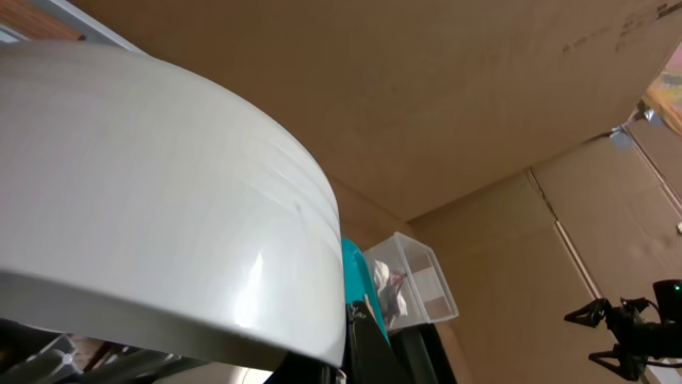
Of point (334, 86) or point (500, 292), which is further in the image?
point (500, 292)

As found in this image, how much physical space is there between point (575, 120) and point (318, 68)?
77.6 centimetres

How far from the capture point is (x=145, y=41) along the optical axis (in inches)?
16.00

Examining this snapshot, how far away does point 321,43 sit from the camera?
472mm

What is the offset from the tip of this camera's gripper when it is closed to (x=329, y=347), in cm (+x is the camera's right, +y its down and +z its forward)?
(-0.1, -0.4, -2.8)

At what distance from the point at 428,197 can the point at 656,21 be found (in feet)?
2.21

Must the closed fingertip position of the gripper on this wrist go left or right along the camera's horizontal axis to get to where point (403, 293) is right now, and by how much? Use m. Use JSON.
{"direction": "right", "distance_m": 0.118}

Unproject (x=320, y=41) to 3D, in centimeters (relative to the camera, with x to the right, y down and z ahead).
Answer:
(-3.0, -20.6, 46.9)

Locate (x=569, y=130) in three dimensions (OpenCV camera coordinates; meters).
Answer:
(0.639, -0.176, 0.964)

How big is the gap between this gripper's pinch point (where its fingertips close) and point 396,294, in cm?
61.1

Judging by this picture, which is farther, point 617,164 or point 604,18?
point 617,164

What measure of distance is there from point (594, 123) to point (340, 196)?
765 mm

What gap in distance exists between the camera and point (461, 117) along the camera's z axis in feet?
2.42

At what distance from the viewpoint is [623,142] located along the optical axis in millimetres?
1112

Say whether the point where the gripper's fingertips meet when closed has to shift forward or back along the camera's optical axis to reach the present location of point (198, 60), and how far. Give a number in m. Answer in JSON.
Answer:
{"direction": "forward", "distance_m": 0.351}

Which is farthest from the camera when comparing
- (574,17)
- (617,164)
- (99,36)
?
(617,164)

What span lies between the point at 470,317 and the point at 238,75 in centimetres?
111.1

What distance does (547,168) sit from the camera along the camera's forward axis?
119.5 cm

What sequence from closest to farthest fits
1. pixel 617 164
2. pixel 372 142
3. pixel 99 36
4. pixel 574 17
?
pixel 99 36 < pixel 574 17 < pixel 372 142 < pixel 617 164

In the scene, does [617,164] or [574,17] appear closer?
[574,17]

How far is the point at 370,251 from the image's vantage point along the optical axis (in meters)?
0.73

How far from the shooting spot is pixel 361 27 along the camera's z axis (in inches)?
18.30

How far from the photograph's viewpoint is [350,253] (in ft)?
2.27

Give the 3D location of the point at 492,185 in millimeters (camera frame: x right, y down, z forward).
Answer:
(551, -30, 1263)

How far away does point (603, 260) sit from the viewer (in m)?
1.08

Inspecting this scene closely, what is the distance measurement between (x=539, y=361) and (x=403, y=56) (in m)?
1.08

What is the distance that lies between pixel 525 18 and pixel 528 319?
3.190 feet
